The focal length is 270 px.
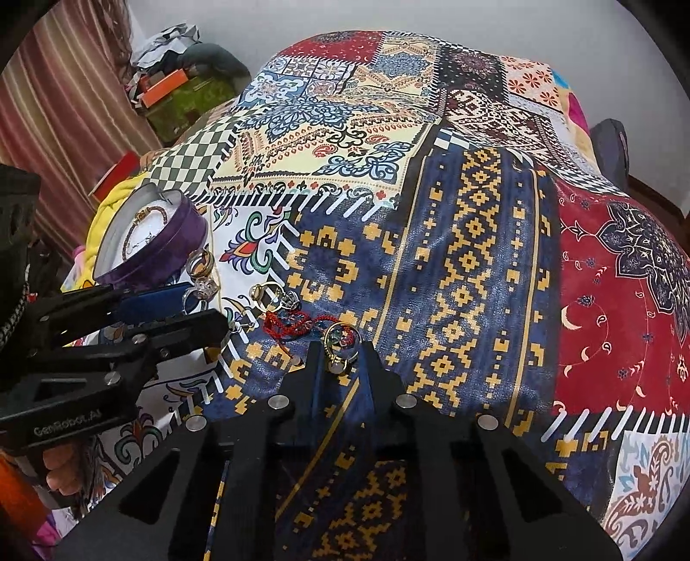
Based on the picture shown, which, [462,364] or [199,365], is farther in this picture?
[199,365]

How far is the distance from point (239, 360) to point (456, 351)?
0.103 metres

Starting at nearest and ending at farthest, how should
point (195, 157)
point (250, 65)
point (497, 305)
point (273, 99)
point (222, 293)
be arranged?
point (497, 305), point (222, 293), point (195, 157), point (273, 99), point (250, 65)

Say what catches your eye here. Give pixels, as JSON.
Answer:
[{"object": "red thread bracelet", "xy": [286, 322]}, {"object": "striped curtain", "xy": [64, 108]}]

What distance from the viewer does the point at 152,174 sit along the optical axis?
23.5 centimetres

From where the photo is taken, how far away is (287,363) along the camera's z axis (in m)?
0.122

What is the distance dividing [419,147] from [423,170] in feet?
0.107

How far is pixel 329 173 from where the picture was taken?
0.494 ft

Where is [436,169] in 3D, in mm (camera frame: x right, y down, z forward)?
(57, -65, 133)

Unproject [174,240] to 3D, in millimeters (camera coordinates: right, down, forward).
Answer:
(-111, -31, 156)

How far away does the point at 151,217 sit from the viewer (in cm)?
17.5

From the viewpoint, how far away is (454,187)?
129mm

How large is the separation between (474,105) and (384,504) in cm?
51.0

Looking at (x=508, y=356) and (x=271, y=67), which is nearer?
(x=508, y=356)

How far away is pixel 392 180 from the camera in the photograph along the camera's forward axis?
0.443ft

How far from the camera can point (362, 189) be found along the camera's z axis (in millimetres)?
139

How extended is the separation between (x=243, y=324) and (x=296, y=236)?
58mm

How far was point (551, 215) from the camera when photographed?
10.8 cm
